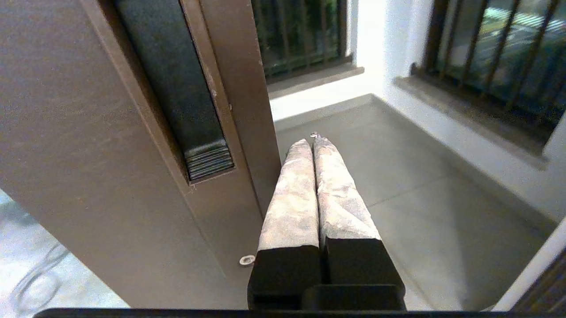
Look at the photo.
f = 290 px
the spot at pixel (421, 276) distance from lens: 1.074m.
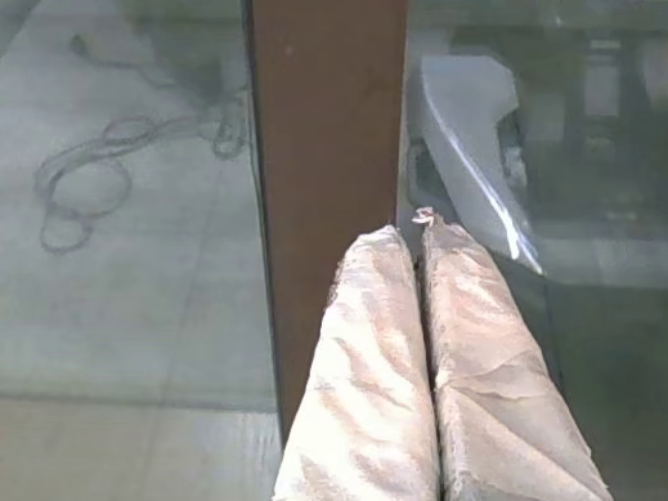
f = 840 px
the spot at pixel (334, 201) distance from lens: 0.510m.
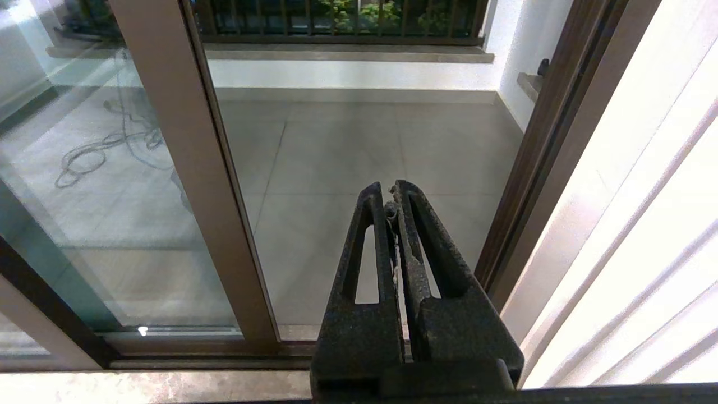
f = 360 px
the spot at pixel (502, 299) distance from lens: 0.835m.
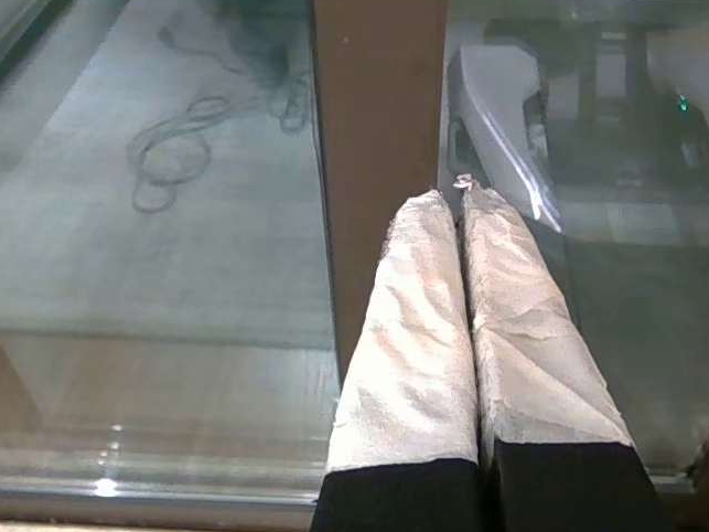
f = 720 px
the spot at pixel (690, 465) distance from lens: 0.935m.
